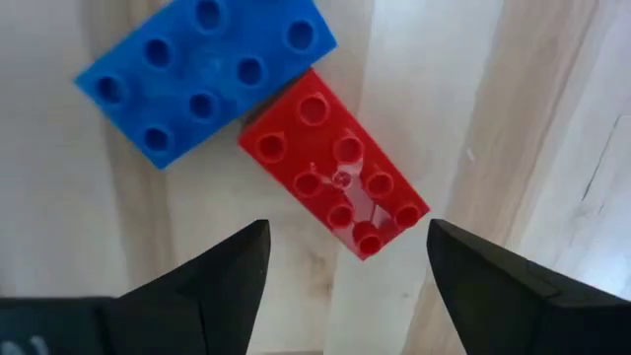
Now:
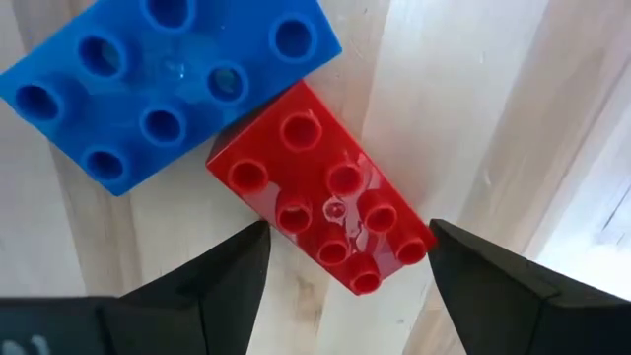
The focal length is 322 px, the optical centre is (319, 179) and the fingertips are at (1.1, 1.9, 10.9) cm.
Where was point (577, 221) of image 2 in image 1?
[557, 192]
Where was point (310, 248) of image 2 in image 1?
[320, 211]
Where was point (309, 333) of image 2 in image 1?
[321, 308]
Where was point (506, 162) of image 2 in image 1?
[486, 139]
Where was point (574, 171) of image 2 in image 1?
[547, 146]
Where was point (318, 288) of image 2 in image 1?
[329, 262]
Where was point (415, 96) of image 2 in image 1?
[400, 84]
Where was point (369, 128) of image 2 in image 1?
[364, 112]
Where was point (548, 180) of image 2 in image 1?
[526, 155]
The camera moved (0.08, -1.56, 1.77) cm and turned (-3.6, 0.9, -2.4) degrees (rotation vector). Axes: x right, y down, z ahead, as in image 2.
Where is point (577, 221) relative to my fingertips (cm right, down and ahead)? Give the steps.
In image 1: (557, 192)
Lens distortion: small
Corrected for the turn = (557, 192) rotated by (3.6, -0.9, 2.4) degrees = (549, 181)
Shift in y = 181 - 221 = -40 px
Pixels from centre = 181 - 179 = 2 px
Depth = (focal length · move down - pixels from centre · move ahead) / shift = (322 · (-1.56) - 2 · 1.77) / (-40) = (-502.32 - 3.54) / (-40) = -505.86 / (-40) = 12.6 cm
Right of the camera = (x - centre x) · depth / focal length = (577 - 319) · 12.6 / 322 = 10.1 cm
Down from the camera = (y - centre y) · depth / focal length = (221 - 179) · 12.6 / 322 = 1.6 cm
Offset = (right, down, depth) - fingertips = (10.1, 1.6, 12.6) - (1.1, 1.9, 10.9) = (9.0, -0.3, 1.7) cm
Between the fingers? no
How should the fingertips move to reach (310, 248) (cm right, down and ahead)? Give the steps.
In image 1: (320, 211)
Lens distortion: small
Corrected for the turn = (320, 211) rotated by (3.6, -0.9, 2.4) degrees = (314, 191)
Shift in y = 191 - 248 = -57 px
Pixels from centre = 191 - 179 = 12 px
Depth = (focal length · move down - pixels from centre · move ahead) / shift = (322 · (-1.56) - 12 · 1.77) / (-57) = (-502.32 - 21.24) / (-57) = -523.56 / (-57) = 9.2 cm
Right of the camera = (x - centre x) · depth / focal length = (310 - 319) · 9.2 / 322 = -0.3 cm
Down from the camera = (y - centre y) · depth / focal length = (248 - 179) · 9.2 / 322 = 2.0 cm
Offset = (right, down, depth) - fingertips = (-0.3, 2.0, 9.2) - (1.1, 1.9, 10.9) = (-1.4, 0.1, -1.7) cm
Between the fingers? yes
